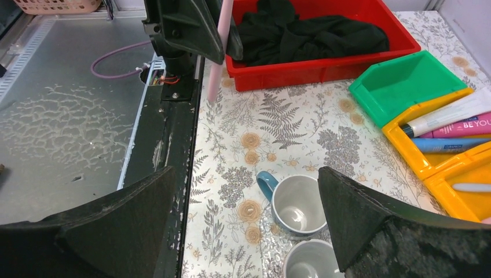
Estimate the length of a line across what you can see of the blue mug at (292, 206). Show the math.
Real size ≈ 8.2 cm
Edges: (286, 177), (299, 236)
Apparent size = √((299 - 286)² + (236 - 177)²) = 60 px
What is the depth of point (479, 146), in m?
0.42
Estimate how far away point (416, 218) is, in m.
0.07
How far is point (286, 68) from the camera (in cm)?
53.2
